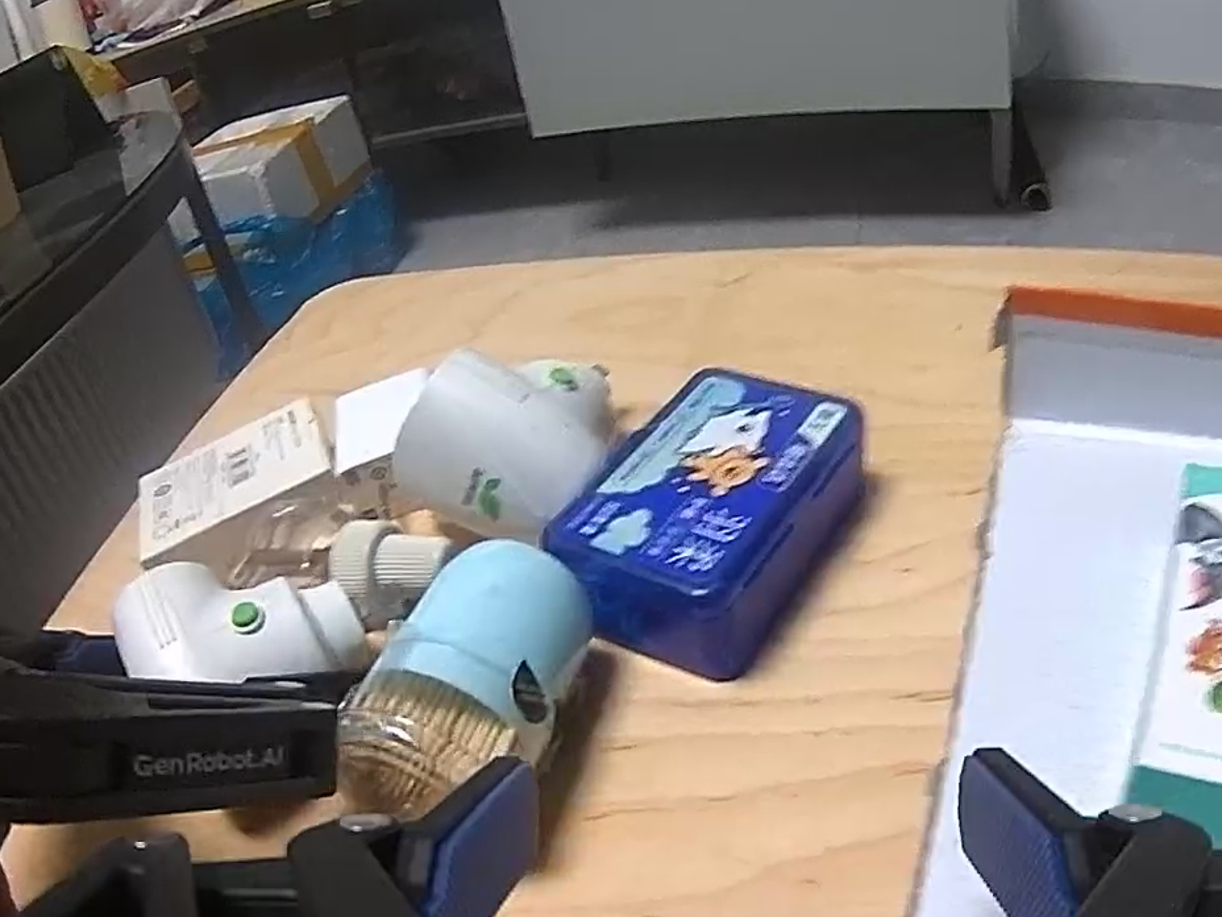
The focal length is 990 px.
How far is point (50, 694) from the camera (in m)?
0.150
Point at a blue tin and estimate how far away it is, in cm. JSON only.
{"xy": [714, 513], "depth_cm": 24.9}
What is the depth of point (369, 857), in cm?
8.5
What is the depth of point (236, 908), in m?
0.080
